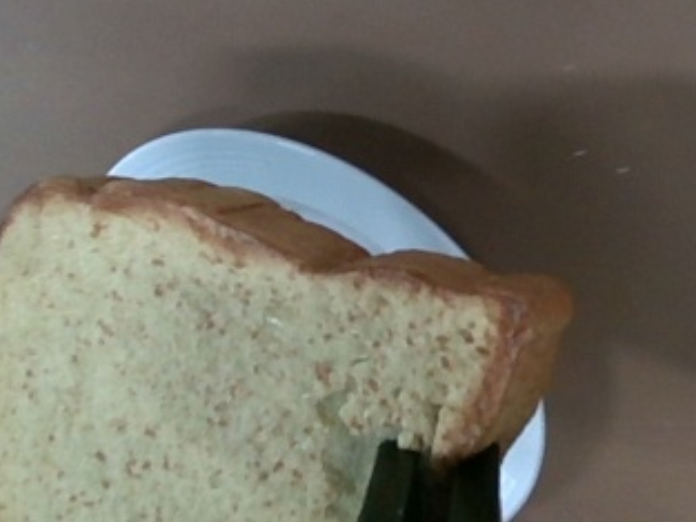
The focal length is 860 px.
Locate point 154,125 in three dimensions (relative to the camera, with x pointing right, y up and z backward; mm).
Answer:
(-80, 58, -377)

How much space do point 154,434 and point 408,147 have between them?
0.521ft

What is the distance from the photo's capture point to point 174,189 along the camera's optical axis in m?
0.201

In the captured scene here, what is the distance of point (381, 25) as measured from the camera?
29.9 cm

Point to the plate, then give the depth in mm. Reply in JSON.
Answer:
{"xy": [348, 194], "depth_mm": 303}

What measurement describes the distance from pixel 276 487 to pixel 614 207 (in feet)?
0.545

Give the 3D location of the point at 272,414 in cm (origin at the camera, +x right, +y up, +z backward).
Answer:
(-1.4, -3.0, -17.7)

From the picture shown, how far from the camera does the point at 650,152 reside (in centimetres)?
27.4

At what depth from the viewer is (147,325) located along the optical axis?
19.2 centimetres

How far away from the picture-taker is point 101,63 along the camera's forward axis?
37.4 cm

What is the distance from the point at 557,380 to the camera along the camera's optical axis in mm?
348

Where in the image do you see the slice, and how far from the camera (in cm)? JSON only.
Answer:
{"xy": [203, 369], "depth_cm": 18.5}

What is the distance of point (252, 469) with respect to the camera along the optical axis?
7.21 inches

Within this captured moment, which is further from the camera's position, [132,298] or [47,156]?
[47,156]

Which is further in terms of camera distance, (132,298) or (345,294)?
(132,298)

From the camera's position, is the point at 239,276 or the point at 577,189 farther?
the point at 577,189

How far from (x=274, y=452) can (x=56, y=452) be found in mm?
66

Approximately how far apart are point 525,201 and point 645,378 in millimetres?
87

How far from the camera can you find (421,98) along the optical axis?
0.307m
